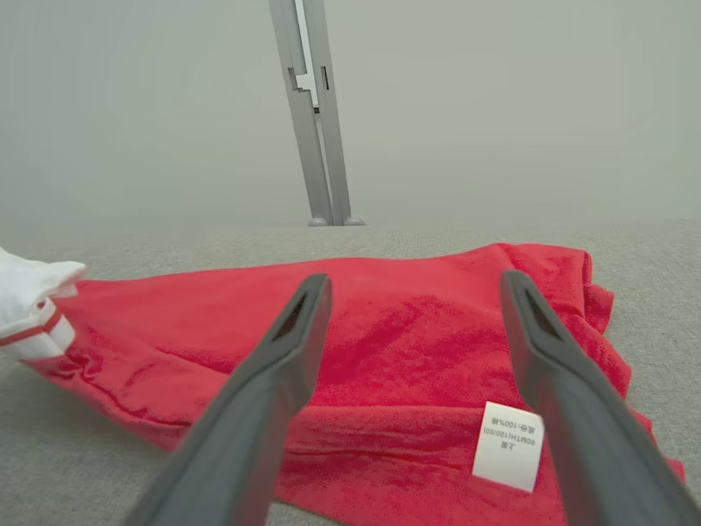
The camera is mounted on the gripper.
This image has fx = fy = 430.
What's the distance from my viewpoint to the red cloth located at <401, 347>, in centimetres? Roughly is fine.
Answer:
24
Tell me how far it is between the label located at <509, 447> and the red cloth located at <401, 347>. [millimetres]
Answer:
77
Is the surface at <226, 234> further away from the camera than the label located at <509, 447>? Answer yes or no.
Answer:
Yes.
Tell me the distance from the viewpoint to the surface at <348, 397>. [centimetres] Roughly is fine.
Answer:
23
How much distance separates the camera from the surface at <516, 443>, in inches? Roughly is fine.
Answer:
7
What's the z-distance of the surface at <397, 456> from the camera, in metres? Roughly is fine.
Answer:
0.21
